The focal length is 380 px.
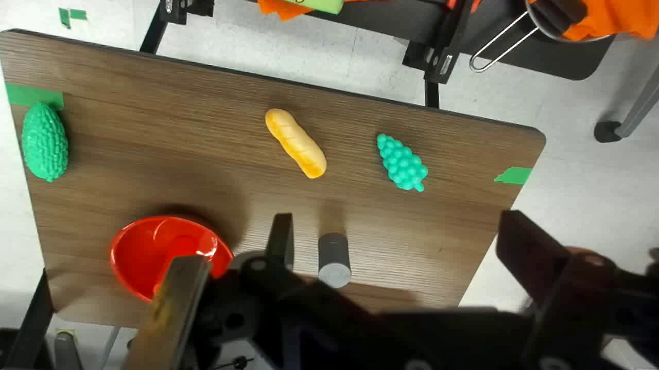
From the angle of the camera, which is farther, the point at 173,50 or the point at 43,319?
the point at 173,50

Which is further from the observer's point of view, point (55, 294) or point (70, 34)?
point (70, 34)

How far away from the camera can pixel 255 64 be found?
1075 millimetres

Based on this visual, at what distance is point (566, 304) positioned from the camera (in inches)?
3.57

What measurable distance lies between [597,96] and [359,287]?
1048 mm

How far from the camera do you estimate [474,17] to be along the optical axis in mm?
435

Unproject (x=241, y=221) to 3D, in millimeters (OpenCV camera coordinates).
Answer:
(-120, 47, 509)

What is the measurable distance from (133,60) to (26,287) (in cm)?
149.2

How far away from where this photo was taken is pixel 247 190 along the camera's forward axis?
485mm

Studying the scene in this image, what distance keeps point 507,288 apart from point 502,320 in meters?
1.643

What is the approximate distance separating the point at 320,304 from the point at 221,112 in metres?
0.379

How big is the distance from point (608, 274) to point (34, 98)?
1.731 feet

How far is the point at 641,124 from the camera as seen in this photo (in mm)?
1194

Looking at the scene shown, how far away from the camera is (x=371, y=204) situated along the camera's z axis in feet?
1.636

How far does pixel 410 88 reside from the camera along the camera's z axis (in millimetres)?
1122

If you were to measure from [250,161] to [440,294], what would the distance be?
0.352m

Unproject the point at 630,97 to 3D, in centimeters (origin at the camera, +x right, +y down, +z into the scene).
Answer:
(91.5, -27.0, 115.2)

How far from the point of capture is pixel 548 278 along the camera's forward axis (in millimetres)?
128

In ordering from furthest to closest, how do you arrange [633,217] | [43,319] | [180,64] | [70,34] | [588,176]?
[633,217], [588,176], [70,34], [43,319], [180,64]

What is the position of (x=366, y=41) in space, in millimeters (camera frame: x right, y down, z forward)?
(101, -402, 1049)

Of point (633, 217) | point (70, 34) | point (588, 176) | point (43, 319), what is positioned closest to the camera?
point (43, 319)

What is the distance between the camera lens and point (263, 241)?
0.529m

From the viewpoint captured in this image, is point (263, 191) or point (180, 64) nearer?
point (180, 64)
